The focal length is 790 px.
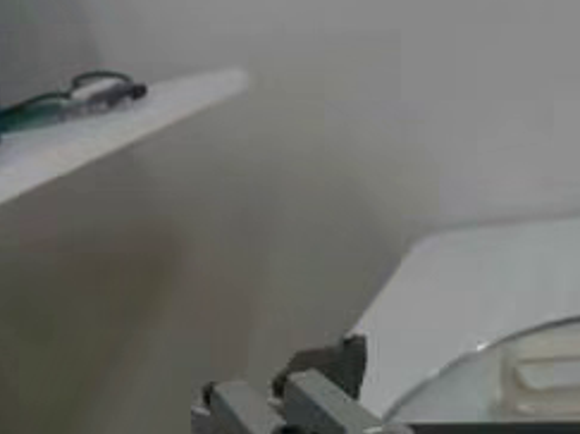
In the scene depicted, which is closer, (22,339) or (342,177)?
(342,177)

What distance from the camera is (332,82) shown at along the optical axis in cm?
78.4

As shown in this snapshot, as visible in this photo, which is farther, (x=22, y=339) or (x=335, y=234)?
(x=22, y=339)

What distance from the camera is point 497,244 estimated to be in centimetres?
70.4

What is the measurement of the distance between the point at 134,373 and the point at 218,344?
137 mm

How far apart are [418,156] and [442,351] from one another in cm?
26.4

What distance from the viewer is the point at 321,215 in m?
0.848

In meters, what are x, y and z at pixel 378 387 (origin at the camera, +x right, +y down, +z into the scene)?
(0.061, 0.116, 0.546)

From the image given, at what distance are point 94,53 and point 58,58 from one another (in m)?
0.048

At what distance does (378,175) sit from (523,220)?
0.511 ft

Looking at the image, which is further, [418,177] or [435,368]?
[418,177]

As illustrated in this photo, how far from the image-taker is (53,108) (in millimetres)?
690

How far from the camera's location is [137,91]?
704 millimetres

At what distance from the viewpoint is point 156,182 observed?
0.930 metres

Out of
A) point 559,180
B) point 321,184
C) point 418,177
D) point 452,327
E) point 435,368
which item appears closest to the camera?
point 435,368

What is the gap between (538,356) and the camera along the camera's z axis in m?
0.386

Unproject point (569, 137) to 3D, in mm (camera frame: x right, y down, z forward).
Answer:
(257, -73, 693)

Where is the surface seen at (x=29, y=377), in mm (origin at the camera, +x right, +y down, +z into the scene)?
(-326, 207, 1147)

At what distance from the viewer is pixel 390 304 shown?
65.7cm

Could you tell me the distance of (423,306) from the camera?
0.636 metres

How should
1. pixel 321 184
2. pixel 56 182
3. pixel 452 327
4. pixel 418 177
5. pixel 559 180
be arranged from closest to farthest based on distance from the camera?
pixel 452 327 < pixel 559 180 < pixel 418 177 < pixel 321 184 < pixel 56 182

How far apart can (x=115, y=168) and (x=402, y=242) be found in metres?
0.342

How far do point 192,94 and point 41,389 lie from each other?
2.057 ft
